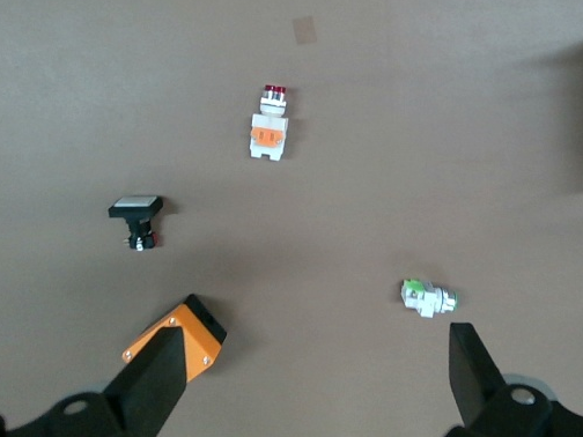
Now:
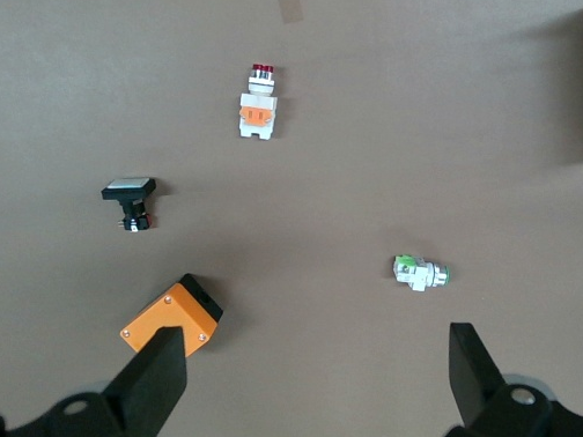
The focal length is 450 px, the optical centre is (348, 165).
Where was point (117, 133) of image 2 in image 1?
[125, 150]
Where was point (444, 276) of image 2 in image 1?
[453, 302]
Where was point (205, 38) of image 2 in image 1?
[217, 58]
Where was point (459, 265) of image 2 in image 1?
[468, 291]
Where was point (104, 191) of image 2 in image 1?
[111, 209]
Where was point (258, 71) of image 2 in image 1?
[270, 92]
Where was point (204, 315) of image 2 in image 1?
[208, 336]
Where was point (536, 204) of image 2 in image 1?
[546, 230]
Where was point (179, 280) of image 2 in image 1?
[184, 300]
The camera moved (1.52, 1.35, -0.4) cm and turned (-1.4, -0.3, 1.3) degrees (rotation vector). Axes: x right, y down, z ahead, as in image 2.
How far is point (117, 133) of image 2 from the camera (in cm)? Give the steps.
Match in image 1: (125, 150)
Lens distortion: small
Without the rotation = (125, 150) rotated by (1.4, 0.3, -1.3) degrees = (127, 144)
Disparity in y = 144 - 133 = 11 px
Pixels from centre = 144 - 165 = -21 px
Depth = (focal length * move down - pixels from centre * move ahead) / disparity = (450 * 1.35 - (-21) * (-0.4)) / 11 = (607.5 - 8.4) / 11 = 599.1 / 11 = 54.5 cm
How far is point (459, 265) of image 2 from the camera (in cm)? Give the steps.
Match in image 1: (468, 291)
Lens distortion: small
Without the rotation = (468, 291) rotated by (1.4, 0.3, -1.3) degrees = (472, 277)
Disparity in x = 472 - 459 = 13 px
Pixels from centre = 472 - 348 = 124 px
Depth = (focal length * move right - pixels from centre * move ahead) / disparity = (450 * 1.52 - 124 * (-0.4)) / 13 = (684 - (-49.6)) / 13 = 733.6 / 13 = 56.4 cm
